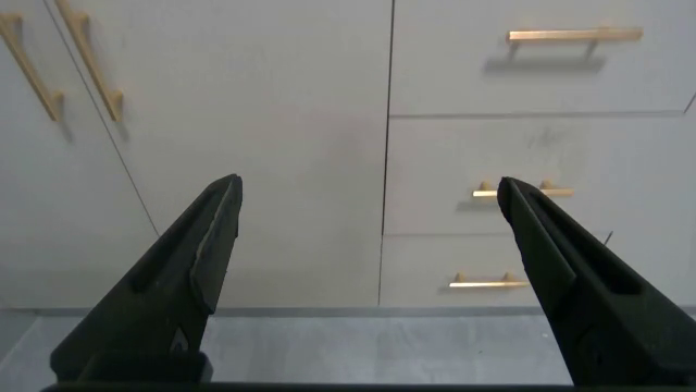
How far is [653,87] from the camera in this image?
42.3cm

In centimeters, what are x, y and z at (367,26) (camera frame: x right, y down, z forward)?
(2.2, -18.1, 38.0)

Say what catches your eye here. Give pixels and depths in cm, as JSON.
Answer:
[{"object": "drawer fronts", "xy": [522, 152], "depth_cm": 47.6}]

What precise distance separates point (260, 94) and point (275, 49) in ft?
0.190

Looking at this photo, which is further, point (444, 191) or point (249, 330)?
point (249, 330)

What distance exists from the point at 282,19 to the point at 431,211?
33.2 cm

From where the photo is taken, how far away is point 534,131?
0.457 meters

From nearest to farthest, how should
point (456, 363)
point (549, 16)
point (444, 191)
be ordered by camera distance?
point (549, 16) → point (444, 191) → point (456, 363)

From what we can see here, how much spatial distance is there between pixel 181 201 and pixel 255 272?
183 mm

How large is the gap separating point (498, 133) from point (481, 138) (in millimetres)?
23

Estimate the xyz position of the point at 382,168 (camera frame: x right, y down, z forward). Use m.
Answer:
(0.049, -0.038, 0.491)

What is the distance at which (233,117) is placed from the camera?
1.470 feet

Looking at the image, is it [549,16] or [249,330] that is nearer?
[549,16]

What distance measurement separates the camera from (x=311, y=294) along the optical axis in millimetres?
670

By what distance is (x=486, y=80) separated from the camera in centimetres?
41.5

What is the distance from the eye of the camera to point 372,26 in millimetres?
379

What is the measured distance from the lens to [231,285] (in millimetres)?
665

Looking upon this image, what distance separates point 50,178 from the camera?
0.509 meters
